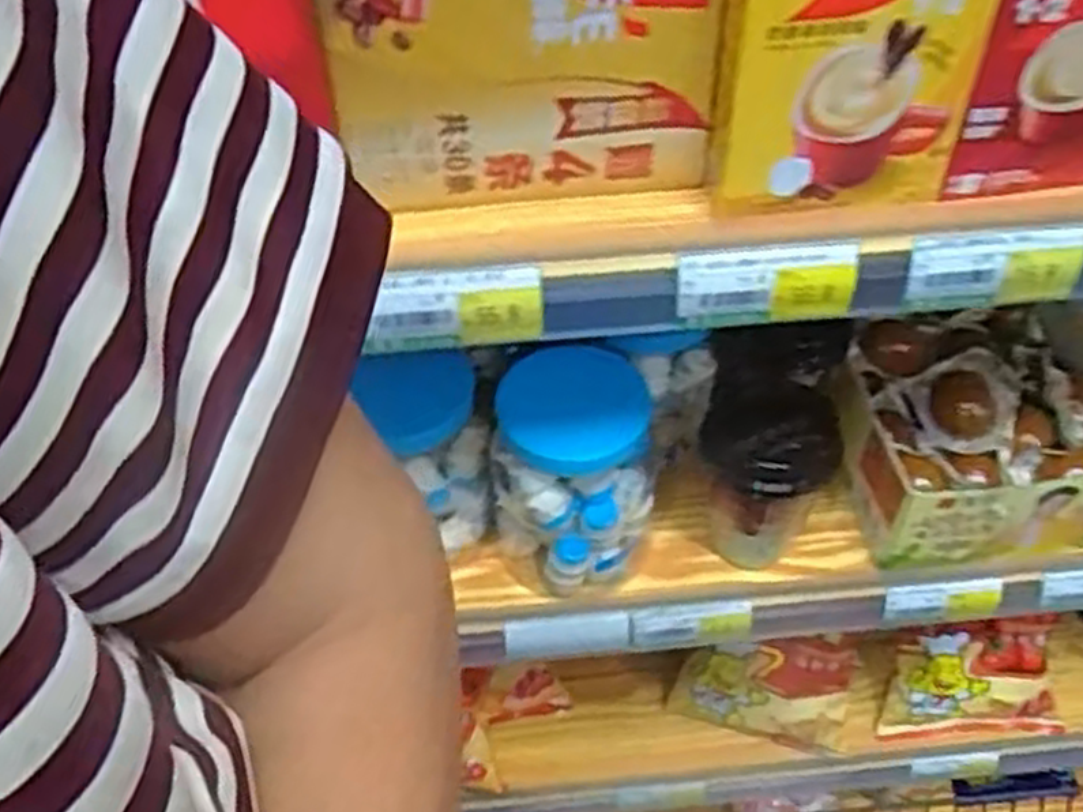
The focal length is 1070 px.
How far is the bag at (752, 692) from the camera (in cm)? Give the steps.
Edges: (669, 693), (852, 692)
Real size ≈ 15.8 cm
Apparent size = √((852 − 669)² + (693 − 692)²) = 183 px
Distance = focal length × real size ÷ apparent size = 1070 × 15.8 ÷ 183 = 92.4 cm
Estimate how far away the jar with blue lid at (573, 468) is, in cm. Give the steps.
Edges: (570, 344), (570, 593)
Real size ≈ 15.4 cm
Apparent size = 593 − 344 = 249 px
Distance = focal length × real size ÷ apparent size = 1070 × 15.4 ÷ 249 = 66.2 cm
